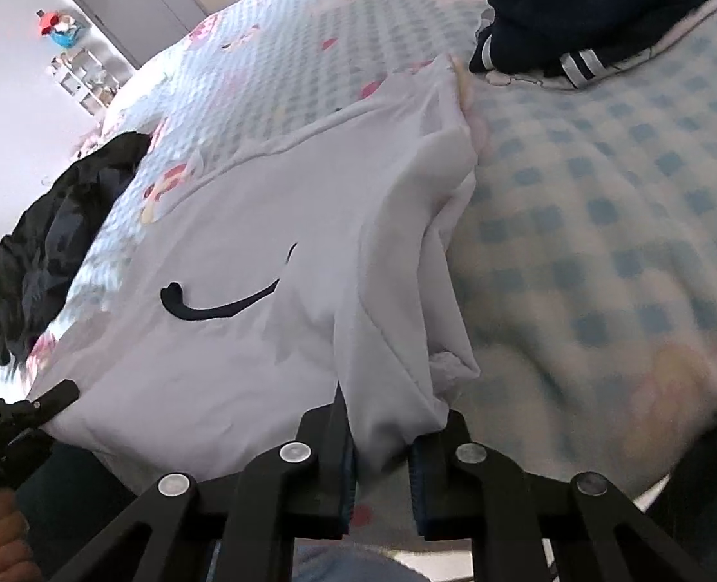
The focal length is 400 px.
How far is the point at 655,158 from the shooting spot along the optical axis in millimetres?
163

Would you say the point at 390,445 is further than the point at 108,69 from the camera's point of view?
No

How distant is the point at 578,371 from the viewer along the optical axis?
15.0cm

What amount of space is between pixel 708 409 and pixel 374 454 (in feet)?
0.464

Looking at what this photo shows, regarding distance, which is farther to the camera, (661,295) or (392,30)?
(392,30)

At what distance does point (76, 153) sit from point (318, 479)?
3144 mm

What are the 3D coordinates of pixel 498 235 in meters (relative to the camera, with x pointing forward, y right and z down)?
(0.195, 0.072, -0.028)

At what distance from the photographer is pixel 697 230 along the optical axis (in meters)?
0.134

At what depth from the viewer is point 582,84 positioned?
23.1 centimetres

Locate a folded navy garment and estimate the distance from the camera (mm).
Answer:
[607,11], 191 mm

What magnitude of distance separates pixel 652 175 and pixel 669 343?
0.092 meters

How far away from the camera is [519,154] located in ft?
0.689

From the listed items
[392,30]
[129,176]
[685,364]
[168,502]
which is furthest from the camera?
[129,176]

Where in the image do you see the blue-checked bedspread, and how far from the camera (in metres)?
(638, 216), 0.156 metres

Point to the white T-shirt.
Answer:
[227, 345]

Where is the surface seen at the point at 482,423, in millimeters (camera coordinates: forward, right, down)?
(168, 56, 61)

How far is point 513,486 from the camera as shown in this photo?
0.065 meters

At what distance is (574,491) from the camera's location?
0.063 m

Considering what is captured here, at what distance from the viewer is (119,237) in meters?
0.535

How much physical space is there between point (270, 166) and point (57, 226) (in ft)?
1.799
